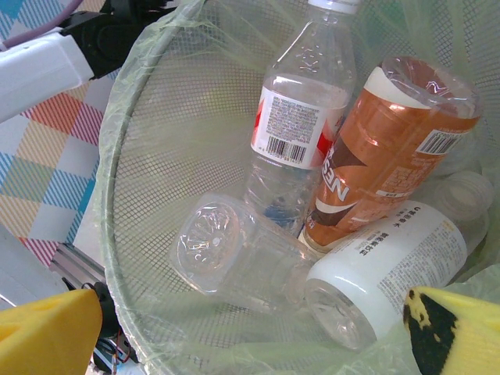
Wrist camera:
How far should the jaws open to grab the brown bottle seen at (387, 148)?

About 58 mm

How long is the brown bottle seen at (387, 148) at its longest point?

About 137 mm

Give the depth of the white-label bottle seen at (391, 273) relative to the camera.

About 183 mm

